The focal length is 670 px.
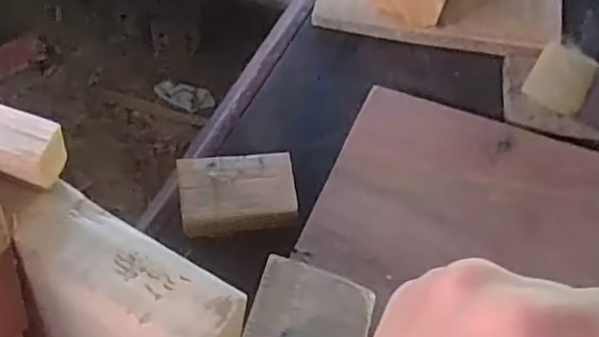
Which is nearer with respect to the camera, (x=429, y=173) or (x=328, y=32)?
(x=429, y=173)

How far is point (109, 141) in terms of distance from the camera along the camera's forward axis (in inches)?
50.24

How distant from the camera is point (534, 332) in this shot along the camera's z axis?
17.4 centimetres

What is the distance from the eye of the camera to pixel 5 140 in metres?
0.285

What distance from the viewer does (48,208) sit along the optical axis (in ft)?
0.979

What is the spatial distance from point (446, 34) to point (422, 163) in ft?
0.394

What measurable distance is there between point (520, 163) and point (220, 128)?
194 millimetres

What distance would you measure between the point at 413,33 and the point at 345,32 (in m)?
0.048

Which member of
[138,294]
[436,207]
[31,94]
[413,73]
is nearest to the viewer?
[138,294]

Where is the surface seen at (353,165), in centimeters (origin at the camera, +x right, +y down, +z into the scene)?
(3.3, -0.1, 41.5)

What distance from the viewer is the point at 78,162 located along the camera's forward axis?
4.098 feet

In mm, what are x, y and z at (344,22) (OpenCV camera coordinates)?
(32, -106, 497)

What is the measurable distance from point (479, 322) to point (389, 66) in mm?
331

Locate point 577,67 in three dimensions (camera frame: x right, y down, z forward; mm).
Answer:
(182, -66, 462)

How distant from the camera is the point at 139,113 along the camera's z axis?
1.299 meters

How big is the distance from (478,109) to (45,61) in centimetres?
108.6

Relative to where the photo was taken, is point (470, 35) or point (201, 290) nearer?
point (201, 290)

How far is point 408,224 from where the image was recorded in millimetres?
399

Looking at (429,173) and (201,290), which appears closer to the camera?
(201,290)

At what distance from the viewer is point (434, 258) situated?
1.273ft

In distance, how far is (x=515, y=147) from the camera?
429 millimetres

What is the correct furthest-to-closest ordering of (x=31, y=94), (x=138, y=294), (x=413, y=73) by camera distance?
1. (x=31, y=94)
2. (x=413, y=73)
3. (x=138, y=294)

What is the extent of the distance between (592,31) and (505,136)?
15.0cm
